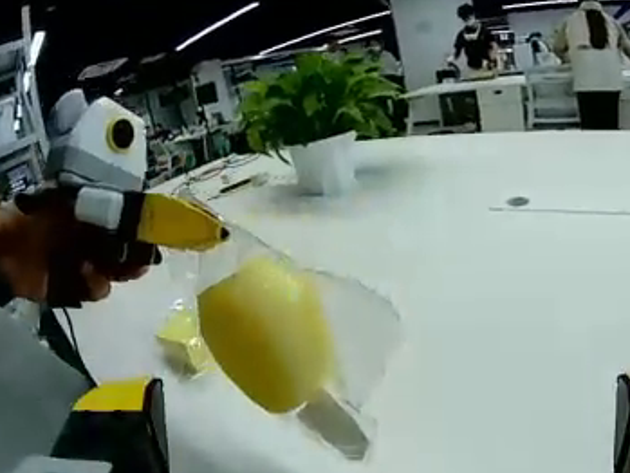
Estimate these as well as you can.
I want to know how far the point at [248, 428] is from the camera.
A. 0.304 m
B. 0.213 m
Answer: A. 0.304 m
Give the 3D distance separating the point at [237, 195] and the point at [629, 111].
A. 1.555 m
B. 2.747 m
Answer: B. 2.747 m
What is the depth separation between the point at [91, 284] and the point at [237, 195], the farther of the two?
A. 0.863 m
B. 1.238 m
C. 1.775 m
Answer: A. 0.863 m
what is distance of the point at [629, 111] to the camera
A. 1.959 m
B. 3.950 m
C. 0.482 m
D. 0.971 m
Answer: A. 1.959 m
